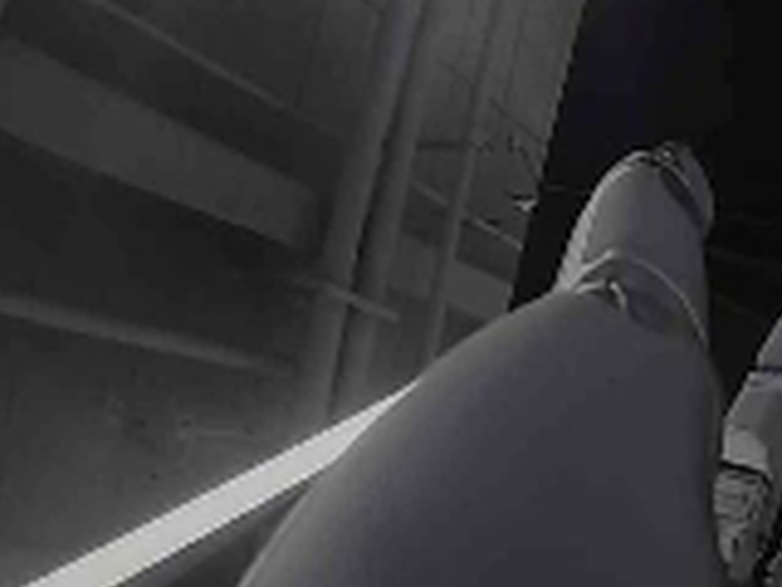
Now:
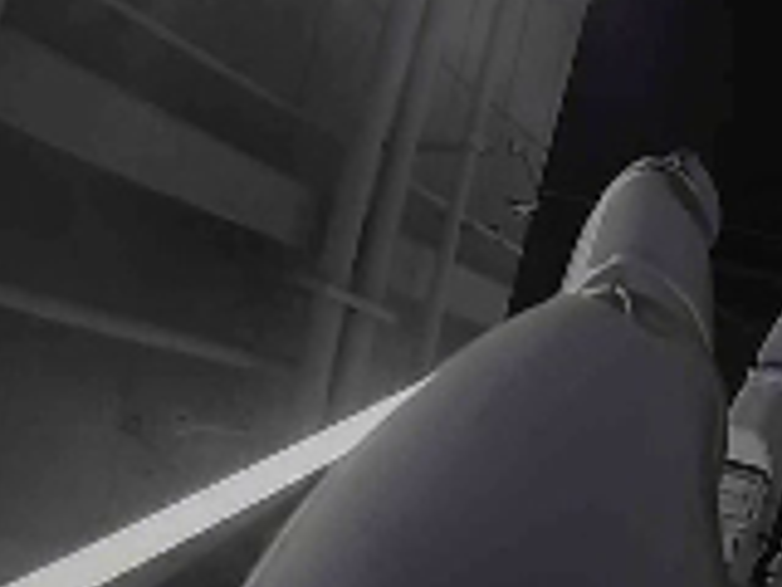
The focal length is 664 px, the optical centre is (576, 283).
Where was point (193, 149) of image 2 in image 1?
[192, 152]
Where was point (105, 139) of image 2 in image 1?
[104, 144]
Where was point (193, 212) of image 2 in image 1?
[193, 215]
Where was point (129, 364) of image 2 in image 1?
[132, 368]
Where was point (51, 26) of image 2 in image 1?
[49, 33]
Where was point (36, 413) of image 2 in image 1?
[40, 419]
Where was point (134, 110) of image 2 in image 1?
[133, 114]
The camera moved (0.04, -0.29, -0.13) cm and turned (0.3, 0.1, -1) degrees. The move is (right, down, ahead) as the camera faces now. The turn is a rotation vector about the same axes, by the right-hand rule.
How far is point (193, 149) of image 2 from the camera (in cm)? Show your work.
Same point in image 1: (192, 152)
Lens distortion: too large to triangulate
Depth by eye ≈ 199.3 cm
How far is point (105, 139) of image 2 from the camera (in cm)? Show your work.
Same point in image 1: (104, 144)
Lens distortion: too large to triangulate
Depth by eye ≈ 176.9 cm
